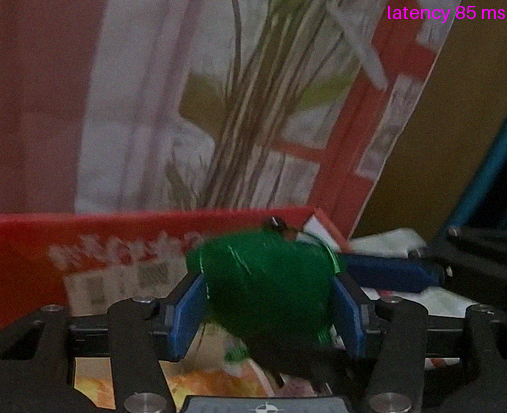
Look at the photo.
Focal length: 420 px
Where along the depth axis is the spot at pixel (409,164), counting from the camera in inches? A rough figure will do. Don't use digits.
twenty-three inches
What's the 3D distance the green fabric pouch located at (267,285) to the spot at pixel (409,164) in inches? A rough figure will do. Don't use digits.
twenty-one inches
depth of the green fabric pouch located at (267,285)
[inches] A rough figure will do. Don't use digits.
five inches
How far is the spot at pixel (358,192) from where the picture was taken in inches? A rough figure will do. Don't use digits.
twenty-two inches
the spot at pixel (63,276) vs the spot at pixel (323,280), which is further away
the spot at pixel (63,276)
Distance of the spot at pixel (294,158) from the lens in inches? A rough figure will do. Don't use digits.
nineteen inches
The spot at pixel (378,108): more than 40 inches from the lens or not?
no
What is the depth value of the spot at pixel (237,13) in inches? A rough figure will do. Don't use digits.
fourteen inches
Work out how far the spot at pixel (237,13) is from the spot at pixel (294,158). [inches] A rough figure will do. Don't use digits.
eight inches
